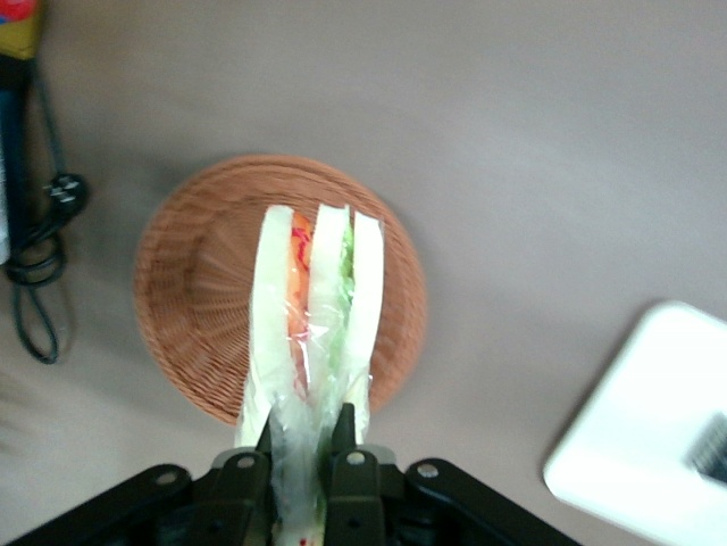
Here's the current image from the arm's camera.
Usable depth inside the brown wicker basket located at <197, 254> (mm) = 50 millimetres
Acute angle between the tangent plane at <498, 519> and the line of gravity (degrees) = 9 degrees
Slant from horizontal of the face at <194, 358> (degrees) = 53 degrees
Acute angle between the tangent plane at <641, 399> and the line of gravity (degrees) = 90 degrees
